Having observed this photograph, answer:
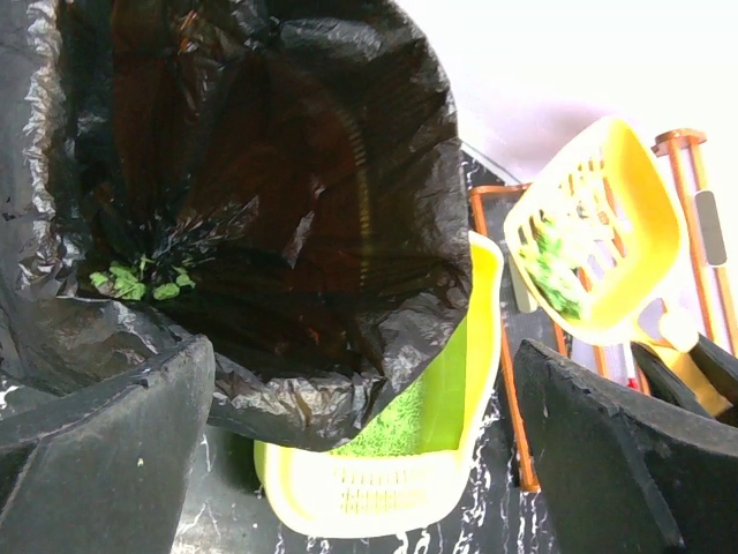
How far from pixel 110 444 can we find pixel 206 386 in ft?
0.173

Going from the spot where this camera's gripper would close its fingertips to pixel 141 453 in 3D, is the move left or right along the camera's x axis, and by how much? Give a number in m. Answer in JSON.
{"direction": "left", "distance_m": 0.044}

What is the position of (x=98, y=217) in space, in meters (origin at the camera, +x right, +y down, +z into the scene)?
(-0.214, -0.047, 0.392)

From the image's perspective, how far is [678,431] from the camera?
0.252ft

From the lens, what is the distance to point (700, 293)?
26.09 inches

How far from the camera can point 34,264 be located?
17.7cm

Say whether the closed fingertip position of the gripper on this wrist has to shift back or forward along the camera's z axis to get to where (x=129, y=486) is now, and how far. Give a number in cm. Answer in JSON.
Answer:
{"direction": "back", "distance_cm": 5.4}

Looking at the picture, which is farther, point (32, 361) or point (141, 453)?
point (32, 361)

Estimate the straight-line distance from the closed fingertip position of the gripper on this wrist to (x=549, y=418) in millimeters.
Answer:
57

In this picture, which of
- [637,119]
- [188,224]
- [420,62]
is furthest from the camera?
[637,119]

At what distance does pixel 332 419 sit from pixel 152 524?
0.486 feet

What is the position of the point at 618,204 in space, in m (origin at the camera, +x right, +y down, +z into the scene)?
(0.149, -0.043, 0.295)

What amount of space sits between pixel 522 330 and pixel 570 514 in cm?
78.7

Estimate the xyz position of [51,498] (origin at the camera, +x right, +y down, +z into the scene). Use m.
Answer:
(-0.047, 0.033, 0.072)

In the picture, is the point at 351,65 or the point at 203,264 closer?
the point at 351,65

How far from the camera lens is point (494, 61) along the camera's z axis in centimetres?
69.7

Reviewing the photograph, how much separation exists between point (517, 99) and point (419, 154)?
1.556 ft

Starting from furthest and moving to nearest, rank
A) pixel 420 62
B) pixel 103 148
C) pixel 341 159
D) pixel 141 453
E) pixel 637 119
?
pixel 637 119, pixel 341 159, pixel 420 62, pixel 103 148, pixel 141 453

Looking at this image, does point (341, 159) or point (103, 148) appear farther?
point (341, 159)

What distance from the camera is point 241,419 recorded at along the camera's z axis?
21.8 centimetres

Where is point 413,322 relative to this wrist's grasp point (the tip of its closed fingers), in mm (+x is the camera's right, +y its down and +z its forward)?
(29, 8, 153)

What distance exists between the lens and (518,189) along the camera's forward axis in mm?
842

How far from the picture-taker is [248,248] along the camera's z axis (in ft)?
1.601

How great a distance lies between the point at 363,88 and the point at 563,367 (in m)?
0.307

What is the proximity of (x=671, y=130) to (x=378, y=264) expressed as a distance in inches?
20.23

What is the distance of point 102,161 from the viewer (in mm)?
309

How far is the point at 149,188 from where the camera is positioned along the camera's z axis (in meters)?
0.419
